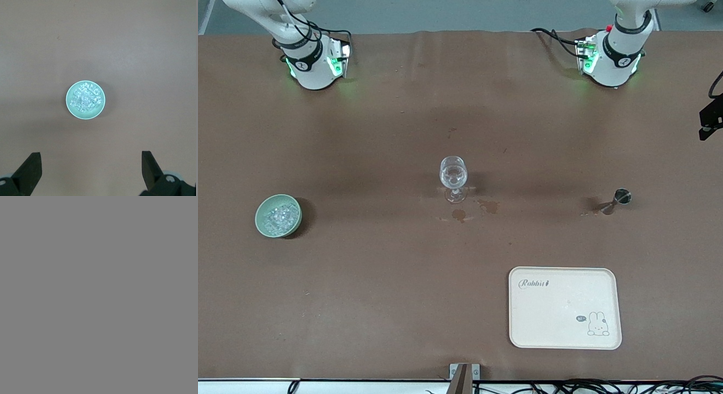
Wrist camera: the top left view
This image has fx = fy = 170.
(1) Looking at the gripper, is the bowl at <70, 106> off to its left or its right?
Solution: Left.
(2) If the gripper moves 18 cm in the direction it points, is it still short of the bowl at <70, 106>, or not? (yes/no)
Solution: Yes.
